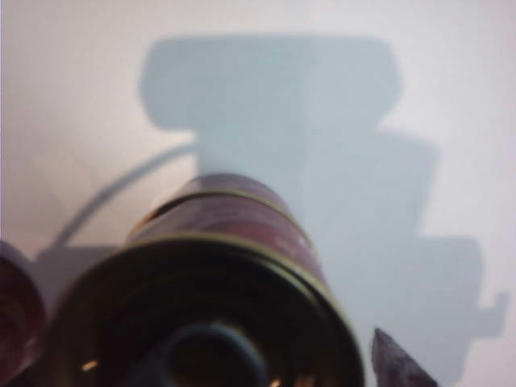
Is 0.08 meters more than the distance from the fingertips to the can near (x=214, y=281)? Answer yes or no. yes
